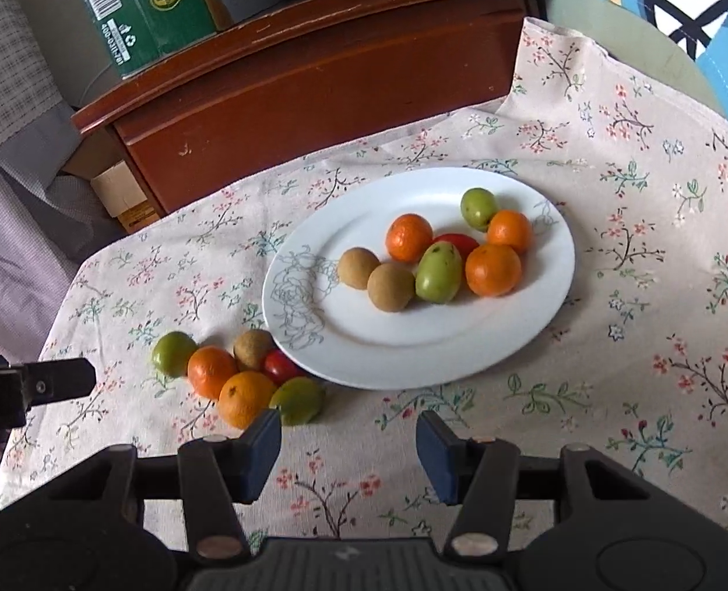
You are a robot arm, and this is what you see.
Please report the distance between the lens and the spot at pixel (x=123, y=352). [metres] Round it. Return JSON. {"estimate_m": 0.32}
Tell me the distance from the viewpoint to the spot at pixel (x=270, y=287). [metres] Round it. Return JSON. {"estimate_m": 0.30}
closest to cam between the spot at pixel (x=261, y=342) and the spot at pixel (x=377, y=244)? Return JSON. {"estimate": "spot at pixel (x=261, y=342)"}
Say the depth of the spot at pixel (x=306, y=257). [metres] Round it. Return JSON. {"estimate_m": 0.32}
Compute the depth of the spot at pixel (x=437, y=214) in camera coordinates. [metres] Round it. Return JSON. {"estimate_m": 0.32}
